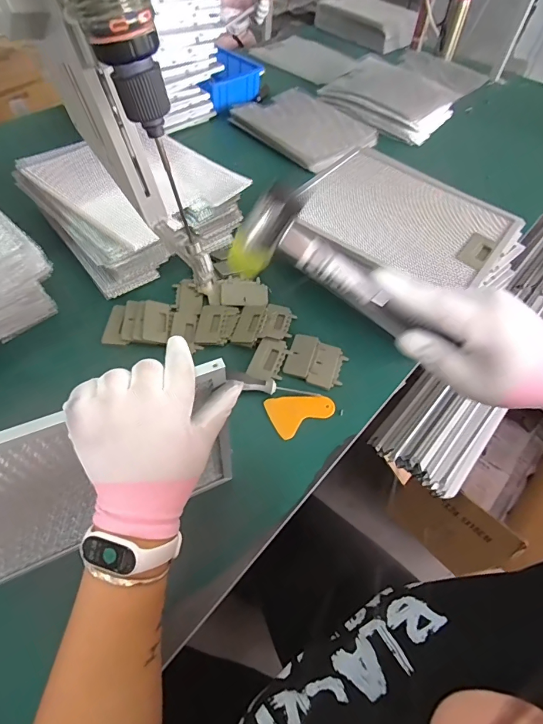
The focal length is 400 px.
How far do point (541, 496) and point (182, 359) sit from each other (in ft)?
3.722

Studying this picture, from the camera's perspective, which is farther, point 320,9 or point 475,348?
point 320,9

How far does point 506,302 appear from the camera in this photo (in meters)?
0.296

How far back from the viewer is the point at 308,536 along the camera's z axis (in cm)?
70.4

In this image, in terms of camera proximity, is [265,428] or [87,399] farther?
[265,428]

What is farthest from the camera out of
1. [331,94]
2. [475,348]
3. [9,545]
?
[331,94]

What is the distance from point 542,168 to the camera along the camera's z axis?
3.949 feet

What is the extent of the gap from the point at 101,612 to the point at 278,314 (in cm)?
51.7

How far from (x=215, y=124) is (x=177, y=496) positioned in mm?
1074

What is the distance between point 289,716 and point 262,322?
0.517m

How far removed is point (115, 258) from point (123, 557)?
0.494 metres

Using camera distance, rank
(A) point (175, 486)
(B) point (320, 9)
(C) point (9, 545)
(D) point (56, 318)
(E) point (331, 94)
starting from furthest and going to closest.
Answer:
(B) point (320, 9)
(E) point (331, 94)
(D) point (56, 318)
(C) point (9, 545)
(A) point (175, 486)

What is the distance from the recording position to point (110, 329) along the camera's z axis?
2.190ft

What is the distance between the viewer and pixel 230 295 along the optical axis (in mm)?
728

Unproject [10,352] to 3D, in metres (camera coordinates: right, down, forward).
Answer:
(-0.420, -0.015, 0.643)

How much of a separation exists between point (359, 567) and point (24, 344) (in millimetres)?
669

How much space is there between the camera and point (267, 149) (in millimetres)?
1030

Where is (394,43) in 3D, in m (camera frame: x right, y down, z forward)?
(0.448, -1.163, 1.462)

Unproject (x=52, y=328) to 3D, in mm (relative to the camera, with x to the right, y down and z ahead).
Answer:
(-369, -57, 674)

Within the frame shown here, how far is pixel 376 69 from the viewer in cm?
119.9

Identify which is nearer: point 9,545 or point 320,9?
point 9,545

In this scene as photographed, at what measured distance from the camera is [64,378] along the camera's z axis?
63.0 centimetres

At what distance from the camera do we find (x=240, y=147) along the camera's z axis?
104.1 centimetres
